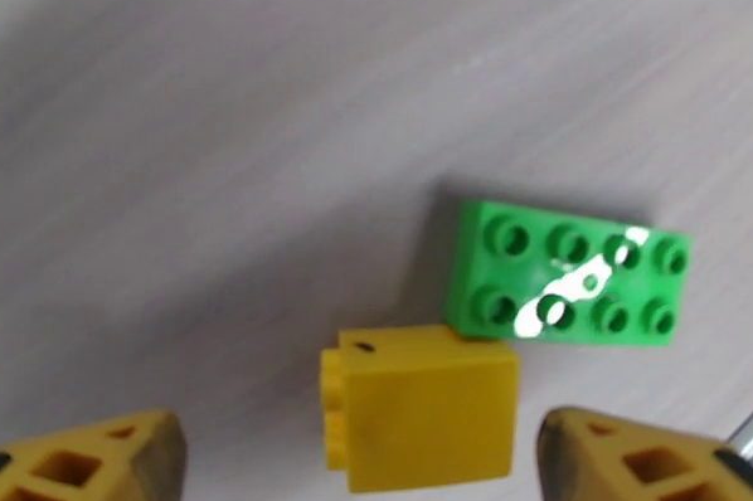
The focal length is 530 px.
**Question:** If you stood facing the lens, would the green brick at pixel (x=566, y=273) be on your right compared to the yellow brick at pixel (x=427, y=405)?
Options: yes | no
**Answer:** no

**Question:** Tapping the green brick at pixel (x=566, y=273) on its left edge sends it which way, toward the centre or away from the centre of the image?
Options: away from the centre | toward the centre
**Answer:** away from the centre

